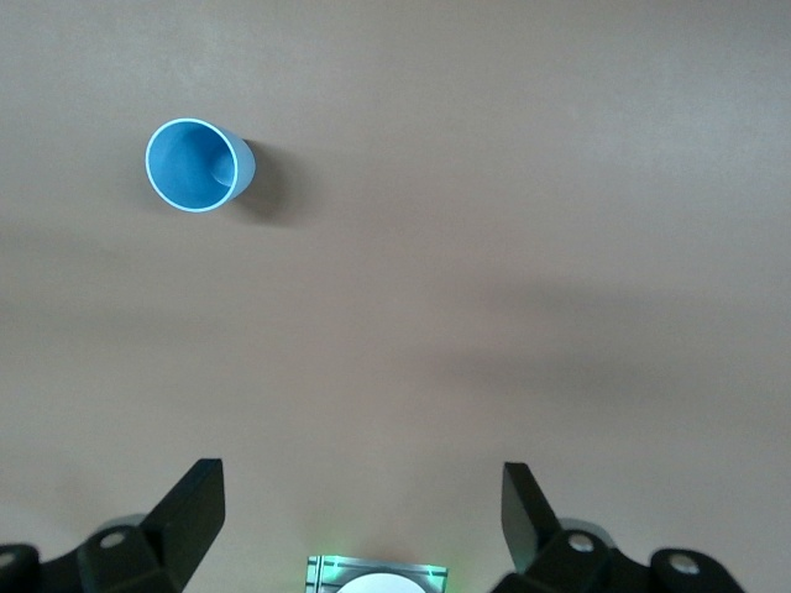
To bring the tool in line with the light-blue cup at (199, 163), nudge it left.
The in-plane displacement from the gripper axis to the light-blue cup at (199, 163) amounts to 19.0 centimeters left and 15.9 centimeters up.
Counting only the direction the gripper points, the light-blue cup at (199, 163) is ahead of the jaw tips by 34.7 centimeters.
